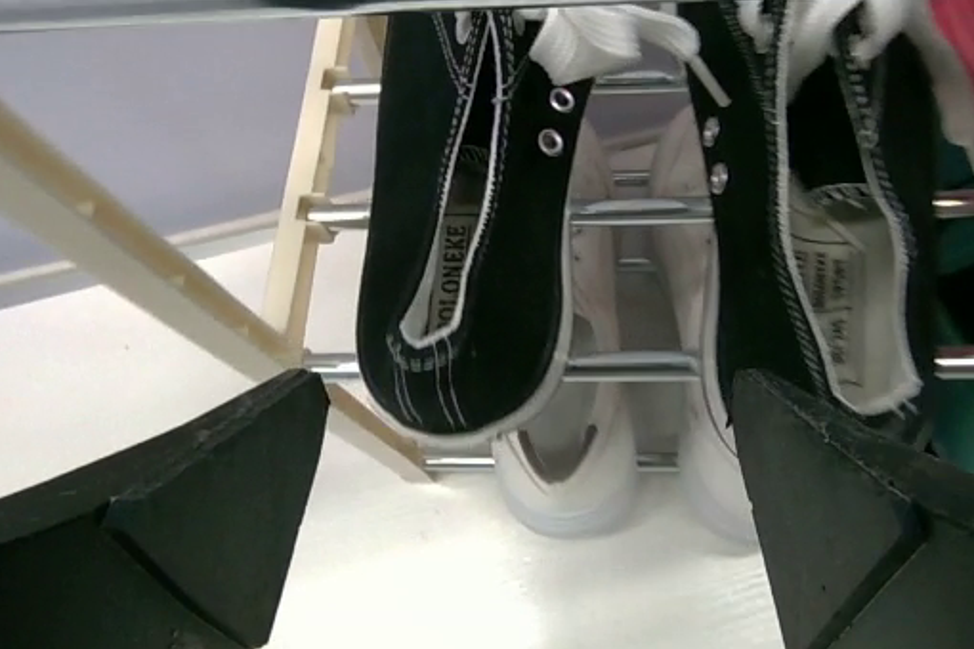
### If the arm must stay on the far side of the black shoe located at x=463, y=333 from the black sneaker located at x=820, y=146, which side of the black shoe located at x=463, y=333 should it be on, right or left?
left

### Leaving out the nearer of the white sneaker located at x=713, y=485 and the black sneaker located at x=820, y=146 to the camera, is the white sneaker located at x=713, y=485 the one left?
yes

### Turned a quarter turn clockwise, would the black sneaker located at x=820, y=146 sit above the black shoe located at x=463, y=333 in the picture?
no

### If the black sneaker located at x=820, y=146 were moved to exactly where the white sneaker located at x=713, y=485 is, would it look smaller in the photo?
yes

